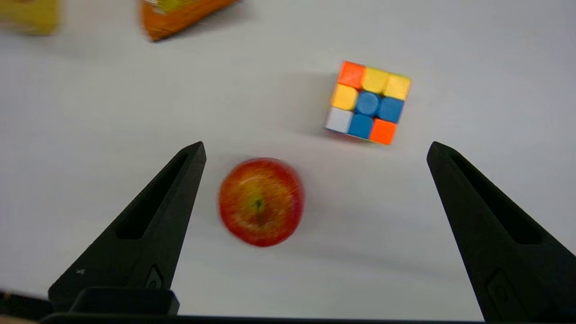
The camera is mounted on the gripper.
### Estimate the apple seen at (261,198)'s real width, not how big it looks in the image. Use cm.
About 7.6 cm

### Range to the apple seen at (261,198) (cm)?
About 25.5 cm

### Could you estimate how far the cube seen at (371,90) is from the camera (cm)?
About 24.7 cm

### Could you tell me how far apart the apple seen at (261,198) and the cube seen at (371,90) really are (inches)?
About 5.2 in

